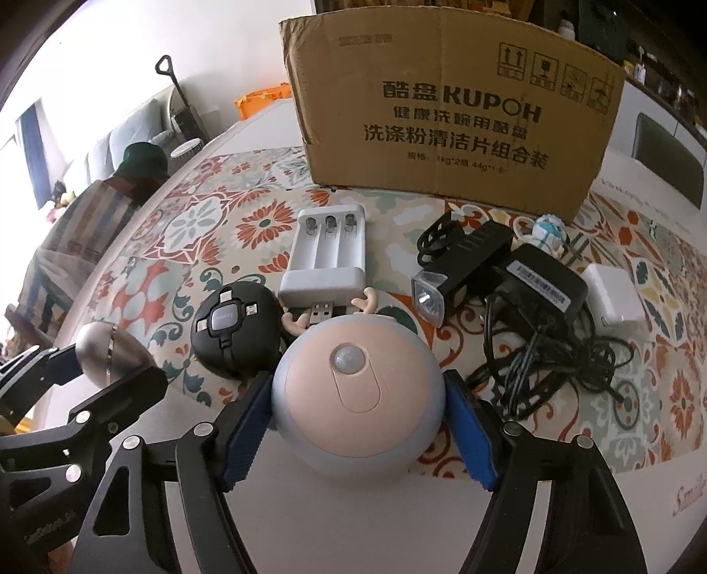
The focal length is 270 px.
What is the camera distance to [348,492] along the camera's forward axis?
9.9 centimetres

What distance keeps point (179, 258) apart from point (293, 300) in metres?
0.133

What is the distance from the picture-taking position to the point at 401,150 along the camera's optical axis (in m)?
0.164

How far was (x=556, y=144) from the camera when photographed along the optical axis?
0.384 feet

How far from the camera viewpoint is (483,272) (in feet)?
0.420

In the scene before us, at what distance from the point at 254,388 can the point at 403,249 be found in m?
0.123

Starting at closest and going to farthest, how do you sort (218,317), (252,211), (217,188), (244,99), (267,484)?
(267,484) < (218,317) < (252,211) < (217,188) < (244,99)

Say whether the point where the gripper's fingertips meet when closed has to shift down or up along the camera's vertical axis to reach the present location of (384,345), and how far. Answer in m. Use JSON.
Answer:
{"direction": "up", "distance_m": 0.021}

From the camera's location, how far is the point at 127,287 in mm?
186

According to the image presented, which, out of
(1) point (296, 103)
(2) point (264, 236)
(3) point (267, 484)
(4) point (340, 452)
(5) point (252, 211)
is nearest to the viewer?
(4) point (340, 452)

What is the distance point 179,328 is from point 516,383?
7.65 inches

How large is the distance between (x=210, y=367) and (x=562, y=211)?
25.8cm

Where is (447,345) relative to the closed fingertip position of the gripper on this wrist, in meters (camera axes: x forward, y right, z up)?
(0.004, 0.045, 0.016)

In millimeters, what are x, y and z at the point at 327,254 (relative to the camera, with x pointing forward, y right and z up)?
(168, -19, 31)

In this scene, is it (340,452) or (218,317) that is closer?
(340,452)

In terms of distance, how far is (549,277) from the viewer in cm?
11.4

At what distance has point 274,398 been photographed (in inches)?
3.84

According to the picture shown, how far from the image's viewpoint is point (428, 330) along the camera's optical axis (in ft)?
0.457

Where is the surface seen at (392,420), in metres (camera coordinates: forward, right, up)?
(0.085, 0.012, -0.039)

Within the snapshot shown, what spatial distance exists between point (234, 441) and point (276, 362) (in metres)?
0.053

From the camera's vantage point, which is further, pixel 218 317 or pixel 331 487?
pixel 218 317

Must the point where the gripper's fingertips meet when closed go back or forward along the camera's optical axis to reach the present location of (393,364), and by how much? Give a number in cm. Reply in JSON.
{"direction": "back", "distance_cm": 3.4}

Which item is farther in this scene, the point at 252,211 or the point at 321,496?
the point at 252,211

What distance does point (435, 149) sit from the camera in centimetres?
15.6

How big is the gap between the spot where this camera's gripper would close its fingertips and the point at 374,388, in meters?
0.040

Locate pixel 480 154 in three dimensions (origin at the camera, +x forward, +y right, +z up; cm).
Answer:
(14.8, 8.2, 9.9)

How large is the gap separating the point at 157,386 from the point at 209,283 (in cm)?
9.5
